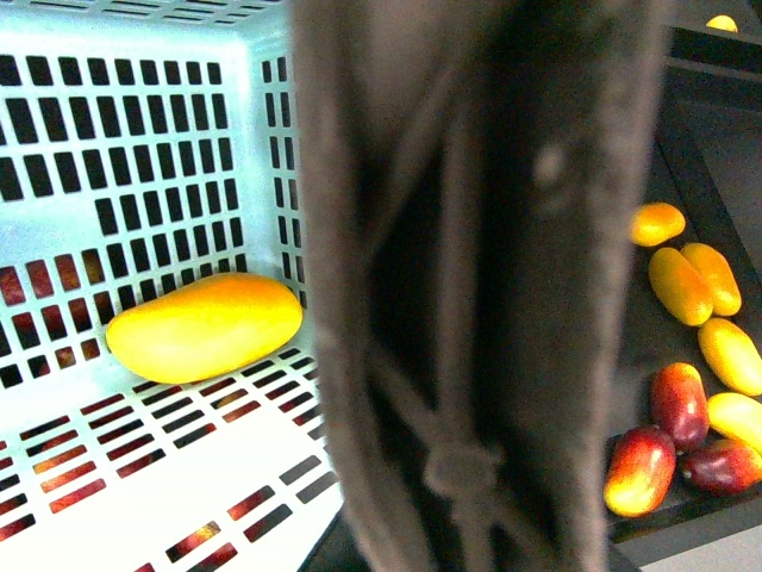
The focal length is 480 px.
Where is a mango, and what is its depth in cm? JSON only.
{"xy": [220, 322], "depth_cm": 28.0}
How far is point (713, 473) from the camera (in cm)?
58.1
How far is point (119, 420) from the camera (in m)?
0.26
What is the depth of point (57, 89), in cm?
24.2
